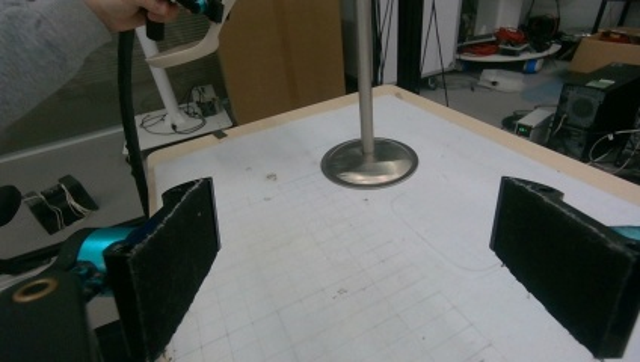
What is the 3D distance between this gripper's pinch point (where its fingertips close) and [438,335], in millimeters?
218

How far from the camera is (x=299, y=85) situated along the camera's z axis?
7.050 feet

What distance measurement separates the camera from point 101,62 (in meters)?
2.52

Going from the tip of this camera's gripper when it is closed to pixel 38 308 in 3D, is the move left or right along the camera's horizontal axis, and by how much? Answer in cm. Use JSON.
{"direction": "left", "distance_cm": 5.2}

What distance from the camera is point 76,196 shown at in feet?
5.37

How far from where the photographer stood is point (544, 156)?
47.3 cm

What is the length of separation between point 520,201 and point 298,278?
0.923 feet

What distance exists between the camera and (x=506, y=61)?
2868 mm

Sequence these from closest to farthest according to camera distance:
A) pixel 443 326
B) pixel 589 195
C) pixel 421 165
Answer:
pixel 443 326 → pixel 589 195 → pixel 421 165

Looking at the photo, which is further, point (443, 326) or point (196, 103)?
point (196, 103)

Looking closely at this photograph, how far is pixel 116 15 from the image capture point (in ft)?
1.39

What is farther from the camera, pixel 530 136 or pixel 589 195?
pixel 530 136

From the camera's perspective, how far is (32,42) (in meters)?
0.37

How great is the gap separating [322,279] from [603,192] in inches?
13.85

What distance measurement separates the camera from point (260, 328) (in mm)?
294

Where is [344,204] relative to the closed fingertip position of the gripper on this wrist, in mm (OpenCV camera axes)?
(24, 25, 316)

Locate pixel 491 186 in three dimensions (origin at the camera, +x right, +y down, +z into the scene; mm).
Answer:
(222, 8, 423)

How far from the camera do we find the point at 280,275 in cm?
34.3

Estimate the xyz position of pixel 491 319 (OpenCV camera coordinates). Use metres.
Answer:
(0.145, 0.118, 0.276)

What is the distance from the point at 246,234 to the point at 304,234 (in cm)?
7.2

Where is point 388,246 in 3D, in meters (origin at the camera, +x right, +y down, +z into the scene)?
(0.075, 0.072, 0.358)

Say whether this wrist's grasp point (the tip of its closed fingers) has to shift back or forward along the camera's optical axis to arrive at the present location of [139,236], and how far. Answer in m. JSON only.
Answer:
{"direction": "back", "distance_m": 0.046}

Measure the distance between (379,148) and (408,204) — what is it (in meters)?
0.13

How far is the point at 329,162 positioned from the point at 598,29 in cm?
378.2

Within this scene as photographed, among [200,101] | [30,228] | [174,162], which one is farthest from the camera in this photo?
[200,101]

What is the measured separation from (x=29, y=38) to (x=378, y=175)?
0.45m

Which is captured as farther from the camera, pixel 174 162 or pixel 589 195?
pixel 174 162
